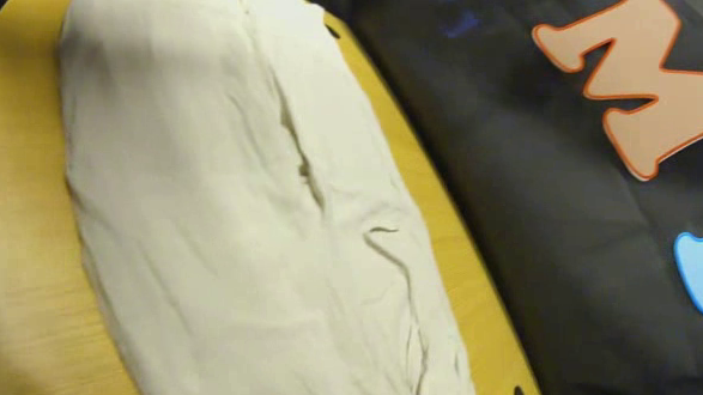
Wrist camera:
Find the real distance, not the image one, between pixel x=486, y=8 and the trousers @ x=240, y=223.
75.7 centimetres

Tell which is farther away: pixel x=171, y=309 or the trousers @ x=240, y=223.
the trousers @ x=240, y=223

the depth at pixel x=486, y=8?
71.3 centimetres

Compute the depth of pixel x=82, y=271 in camera coordinates.
16.7 centimetres

